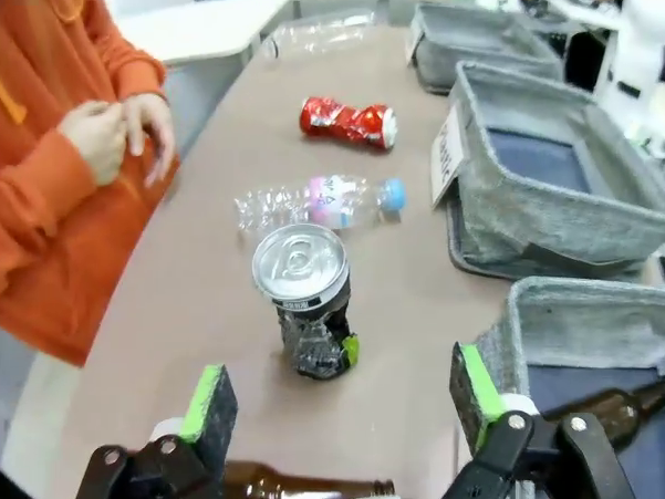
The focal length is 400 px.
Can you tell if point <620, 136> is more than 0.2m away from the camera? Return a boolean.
True
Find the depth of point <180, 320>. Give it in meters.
Roughly 0.355m.
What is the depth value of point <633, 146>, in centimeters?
Roughly 37.6cm.
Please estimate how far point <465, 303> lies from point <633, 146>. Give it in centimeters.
Roughly 30.0cm.
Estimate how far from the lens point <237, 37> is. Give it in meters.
Roughly 0.897m.
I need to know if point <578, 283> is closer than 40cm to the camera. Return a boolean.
True
